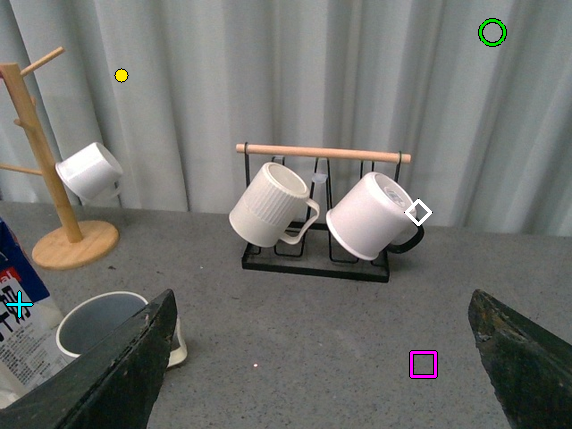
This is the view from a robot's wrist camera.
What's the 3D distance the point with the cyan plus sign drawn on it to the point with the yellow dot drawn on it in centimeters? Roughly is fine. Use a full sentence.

Measured point to point, the point with the cyan plus sign drawn on it and the point with the yellow dot drawn on it are 39 centimeters apart.

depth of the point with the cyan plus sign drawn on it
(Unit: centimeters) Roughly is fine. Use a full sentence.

The estimated depth of the point with the cyan plus sign drawn on it from the camera is 31 centimeters.

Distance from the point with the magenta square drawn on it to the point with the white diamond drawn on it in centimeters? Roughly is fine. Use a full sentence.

The actual distance between the point with the white diamond drawn on it and the point with the magenta square drawn on it is close to 35 centimeters.

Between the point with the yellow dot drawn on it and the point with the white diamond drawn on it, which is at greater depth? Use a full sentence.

For the point with the yellow dot drawn on it versus the point with the white diamond drawn on it, the deeper object is the point with the white diamond drawn on it.

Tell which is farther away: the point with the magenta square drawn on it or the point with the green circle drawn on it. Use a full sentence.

Measured from the camera, the farther of the point with the magenta square drawn on it and the point with the green circle drawn on it is the point with the green circle drawn on it.

